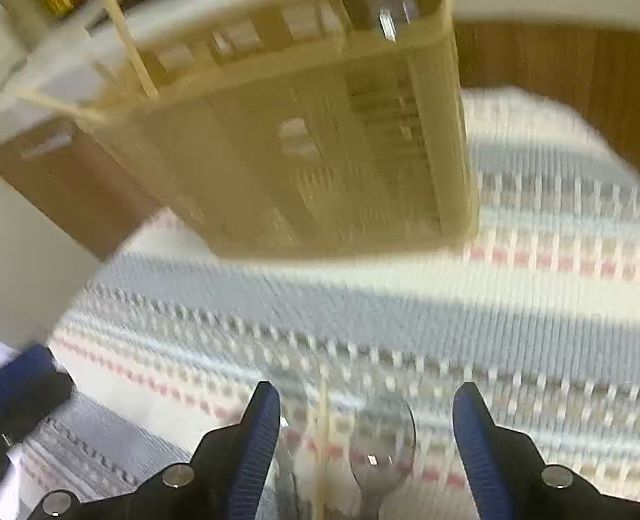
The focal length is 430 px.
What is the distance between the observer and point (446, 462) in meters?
0.187

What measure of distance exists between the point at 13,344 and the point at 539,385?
2.921 ft

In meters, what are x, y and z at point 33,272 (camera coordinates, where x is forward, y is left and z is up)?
(0.731, 0.589, -0.014)

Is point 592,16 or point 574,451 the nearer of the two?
point 574,451

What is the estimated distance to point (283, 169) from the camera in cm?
20.2

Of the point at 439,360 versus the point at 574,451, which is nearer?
the point at 574,451

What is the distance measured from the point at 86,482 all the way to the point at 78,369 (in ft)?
0.320

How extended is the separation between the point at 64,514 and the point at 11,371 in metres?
0.132

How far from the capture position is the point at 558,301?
205 millimetres

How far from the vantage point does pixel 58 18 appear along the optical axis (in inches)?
23.06

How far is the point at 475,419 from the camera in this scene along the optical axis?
9.8 centimetres

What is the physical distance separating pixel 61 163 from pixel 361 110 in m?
0.594

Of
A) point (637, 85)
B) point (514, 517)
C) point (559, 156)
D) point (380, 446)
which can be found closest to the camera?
point (514, 517)

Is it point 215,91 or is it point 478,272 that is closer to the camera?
point 215,91

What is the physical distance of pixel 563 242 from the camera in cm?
22.0

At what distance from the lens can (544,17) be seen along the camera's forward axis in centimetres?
25.0

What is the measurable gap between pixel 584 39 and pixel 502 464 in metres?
0.348

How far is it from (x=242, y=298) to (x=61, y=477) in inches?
8.61

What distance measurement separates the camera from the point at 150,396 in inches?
10.71

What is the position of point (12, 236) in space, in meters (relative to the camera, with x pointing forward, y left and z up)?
(0.673, 0.603, 0.057)

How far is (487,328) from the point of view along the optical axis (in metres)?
0.214

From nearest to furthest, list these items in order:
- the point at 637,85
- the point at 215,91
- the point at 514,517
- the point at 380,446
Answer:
the point at 514,517 → the point at 215,91 → the point at 380,446 → the point at 637,85

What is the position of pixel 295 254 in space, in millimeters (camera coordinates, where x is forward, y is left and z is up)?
(274, 16, 4)
